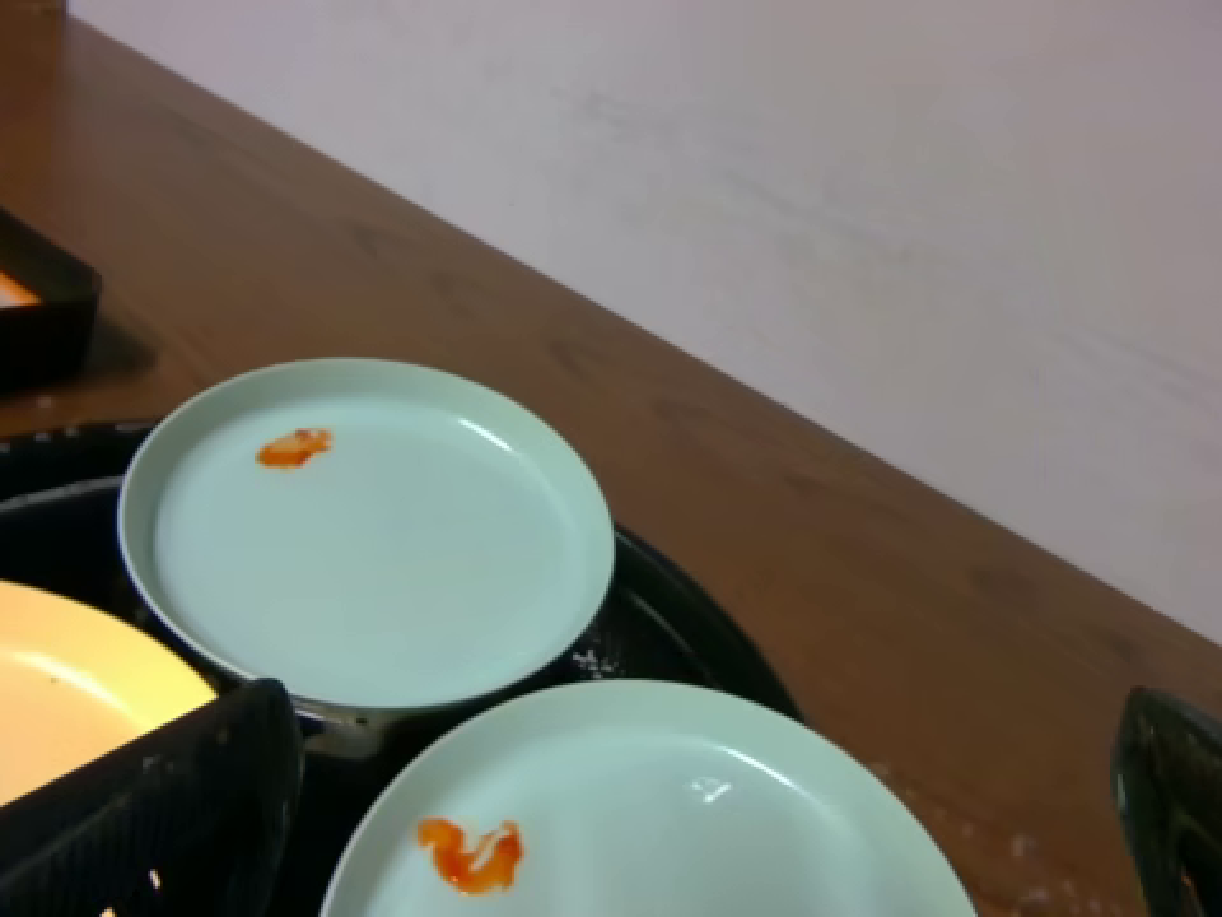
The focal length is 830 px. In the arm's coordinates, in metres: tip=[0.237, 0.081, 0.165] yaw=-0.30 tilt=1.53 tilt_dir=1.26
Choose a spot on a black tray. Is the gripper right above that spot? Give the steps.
Black tray: pixel (3, 505)
Going straight down, the gripper lands: below the picture
Error right in the picture ≈ -0.218 m
Error up in the picture ≈ 0.186 m
Picture right, in the arm's axes = (cos(yaw), sin(yaw)) = (cos(-0.30), sin(-0.30)) = (0.955, -0.296)
Picture up, in the arm's axes = (-sin(yaw), cos(yaw)) = (0.296, 0.955)
Move = error right × picture right + error up × picture up = -0.218 × (0.955, -0.296) + 0.186 × (0.296, 0.955) = (-0.153, 0.242) m
Target = tip + move = (0.237, 0.081) + (-0.153, 0.242) = (0.084, 0.323) m
Distance to move = √((-0.153)² + 0.242²) = 0.286 m
Lined up (within 0.02 m)? 0.286 ≥ 0.02, so no
